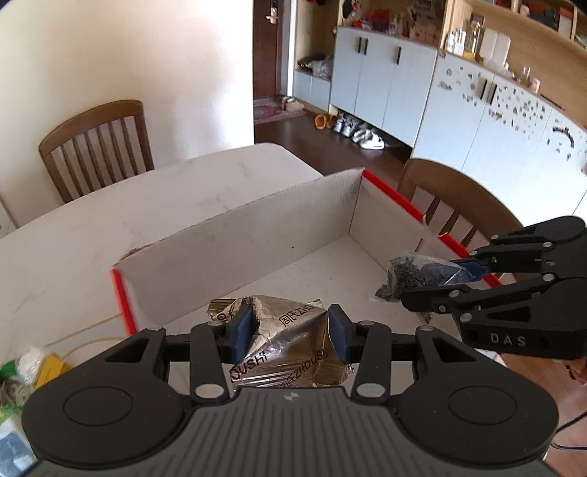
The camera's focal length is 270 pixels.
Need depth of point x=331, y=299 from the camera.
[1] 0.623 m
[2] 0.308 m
2
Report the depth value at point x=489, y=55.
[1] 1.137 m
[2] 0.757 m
1
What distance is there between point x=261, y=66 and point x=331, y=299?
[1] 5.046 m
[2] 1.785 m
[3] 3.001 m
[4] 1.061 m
3
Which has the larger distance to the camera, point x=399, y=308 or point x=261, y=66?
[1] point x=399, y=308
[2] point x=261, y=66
2
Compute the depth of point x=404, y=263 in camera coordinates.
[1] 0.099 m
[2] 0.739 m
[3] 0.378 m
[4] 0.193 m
4
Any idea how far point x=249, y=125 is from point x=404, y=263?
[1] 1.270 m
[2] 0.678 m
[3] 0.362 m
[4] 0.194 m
1
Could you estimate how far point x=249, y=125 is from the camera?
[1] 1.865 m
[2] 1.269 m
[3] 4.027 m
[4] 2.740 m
2
